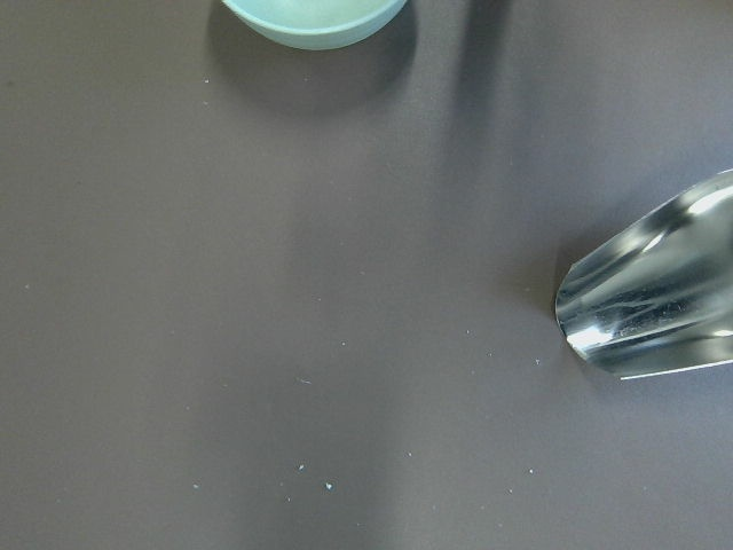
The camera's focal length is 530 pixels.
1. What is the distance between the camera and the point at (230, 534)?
12.4 inches
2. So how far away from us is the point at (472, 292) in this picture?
12.6 inches
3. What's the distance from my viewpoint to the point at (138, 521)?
12.5 inches
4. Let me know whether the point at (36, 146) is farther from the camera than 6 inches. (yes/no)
yes
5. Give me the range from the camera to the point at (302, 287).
12.8 inches
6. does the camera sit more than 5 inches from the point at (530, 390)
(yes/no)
yes
